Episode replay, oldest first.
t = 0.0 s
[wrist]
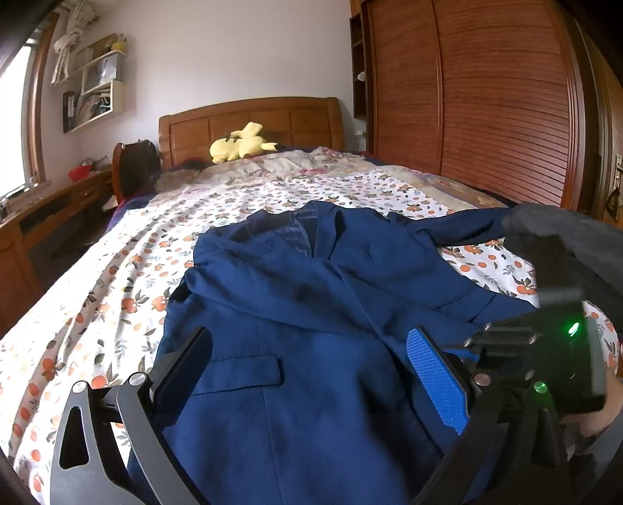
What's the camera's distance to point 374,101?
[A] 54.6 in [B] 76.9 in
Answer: A
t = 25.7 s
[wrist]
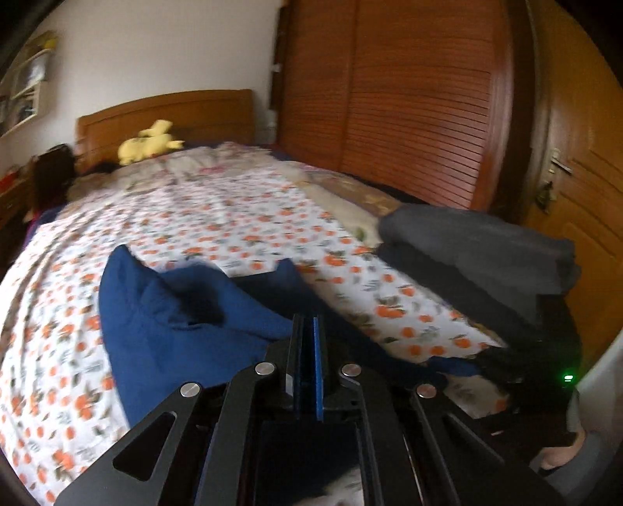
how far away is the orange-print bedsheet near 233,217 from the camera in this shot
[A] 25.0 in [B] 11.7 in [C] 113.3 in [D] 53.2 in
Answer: A
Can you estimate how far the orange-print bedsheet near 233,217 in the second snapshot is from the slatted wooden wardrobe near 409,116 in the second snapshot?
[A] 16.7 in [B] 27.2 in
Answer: B
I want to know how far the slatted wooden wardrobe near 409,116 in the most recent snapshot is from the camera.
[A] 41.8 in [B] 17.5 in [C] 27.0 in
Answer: C
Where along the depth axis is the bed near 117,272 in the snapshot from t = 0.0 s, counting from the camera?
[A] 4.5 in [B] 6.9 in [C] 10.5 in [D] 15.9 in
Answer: D
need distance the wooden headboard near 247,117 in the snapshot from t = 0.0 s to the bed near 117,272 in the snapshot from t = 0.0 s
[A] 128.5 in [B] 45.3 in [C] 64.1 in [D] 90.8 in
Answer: C
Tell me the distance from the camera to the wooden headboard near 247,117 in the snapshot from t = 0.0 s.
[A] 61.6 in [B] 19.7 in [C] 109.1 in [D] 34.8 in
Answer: A
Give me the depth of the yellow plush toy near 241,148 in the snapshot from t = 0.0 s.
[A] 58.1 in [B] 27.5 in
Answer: A
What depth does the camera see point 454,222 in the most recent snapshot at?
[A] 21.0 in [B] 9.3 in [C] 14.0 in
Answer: C
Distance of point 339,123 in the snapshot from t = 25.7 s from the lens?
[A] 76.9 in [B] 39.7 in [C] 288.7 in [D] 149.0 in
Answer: B
